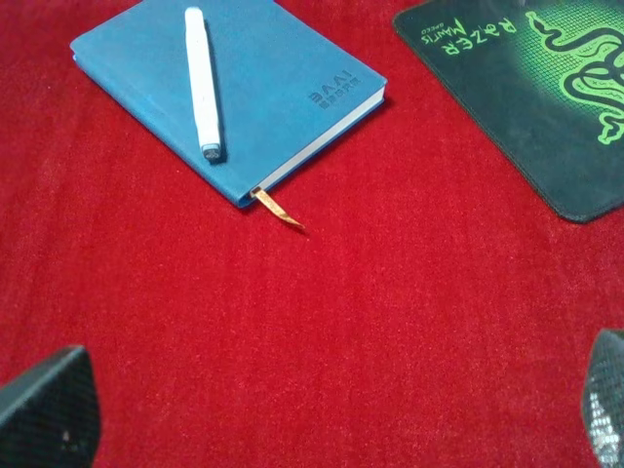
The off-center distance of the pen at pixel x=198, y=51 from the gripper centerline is 9 cm to the left.
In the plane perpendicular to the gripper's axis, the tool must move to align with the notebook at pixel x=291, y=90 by 2 cm to the left and 0 cm up.
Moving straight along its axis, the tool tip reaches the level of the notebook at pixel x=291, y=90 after 36 cm.
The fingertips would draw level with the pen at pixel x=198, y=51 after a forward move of 38 cm.
